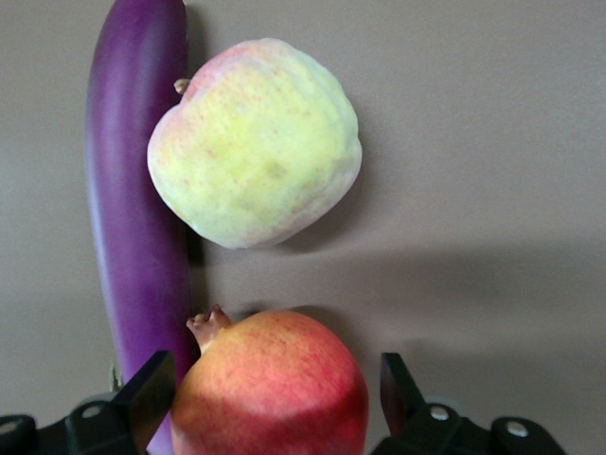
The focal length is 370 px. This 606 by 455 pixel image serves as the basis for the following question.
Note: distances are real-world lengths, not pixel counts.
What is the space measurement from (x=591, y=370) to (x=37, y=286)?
0.285 meters

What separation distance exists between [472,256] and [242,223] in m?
0.108

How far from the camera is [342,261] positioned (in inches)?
6.98

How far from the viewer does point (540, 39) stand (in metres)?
0.158

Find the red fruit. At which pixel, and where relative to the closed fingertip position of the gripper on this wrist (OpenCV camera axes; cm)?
[276, 384], offset (0.1, -0.9, -4.5)

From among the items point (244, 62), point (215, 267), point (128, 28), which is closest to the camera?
point (244, 62)

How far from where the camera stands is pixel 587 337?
161 millimetres

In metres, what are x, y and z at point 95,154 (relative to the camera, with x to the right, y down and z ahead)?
(-0.088, -0.031, 0.152)

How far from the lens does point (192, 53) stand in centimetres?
18.5

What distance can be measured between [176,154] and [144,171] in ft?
0.140

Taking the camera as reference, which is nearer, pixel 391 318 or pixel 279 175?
pixel 279 175

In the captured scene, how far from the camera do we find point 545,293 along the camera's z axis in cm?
16.3

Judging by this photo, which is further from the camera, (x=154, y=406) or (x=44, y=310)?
(x=44, y=310)

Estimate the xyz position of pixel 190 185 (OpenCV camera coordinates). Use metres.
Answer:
(-0.037, -0.014, 0.119)

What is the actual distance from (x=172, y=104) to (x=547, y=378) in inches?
8.15

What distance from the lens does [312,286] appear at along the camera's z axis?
0.180 m

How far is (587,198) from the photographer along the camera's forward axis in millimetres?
158

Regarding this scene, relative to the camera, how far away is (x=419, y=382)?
0.174 meters
